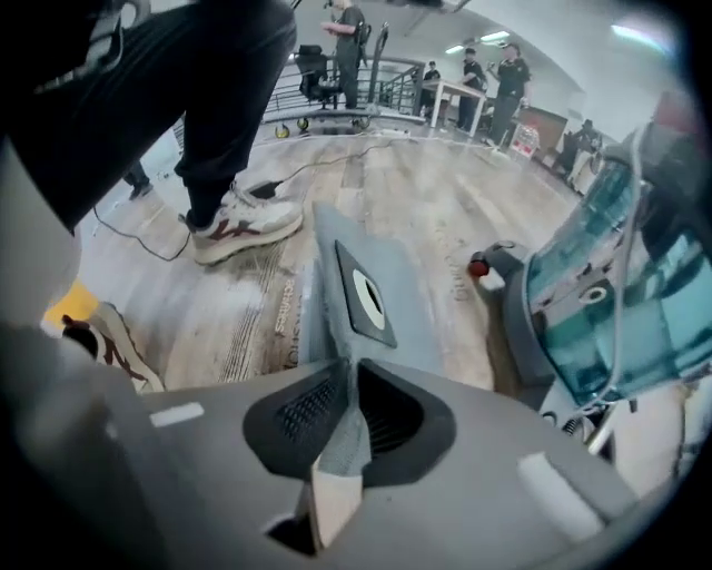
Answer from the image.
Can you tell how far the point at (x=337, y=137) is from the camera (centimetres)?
Looks like 101.0cm.
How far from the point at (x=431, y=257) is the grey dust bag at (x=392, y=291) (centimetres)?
Roughly 14.6cm in a straight line.
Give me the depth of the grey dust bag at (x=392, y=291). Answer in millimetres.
About 275mm.
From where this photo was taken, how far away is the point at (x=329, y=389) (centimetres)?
Around 8.2cm.
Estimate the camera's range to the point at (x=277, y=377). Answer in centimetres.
7.4cm, roughly.
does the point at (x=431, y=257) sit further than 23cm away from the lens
Yes
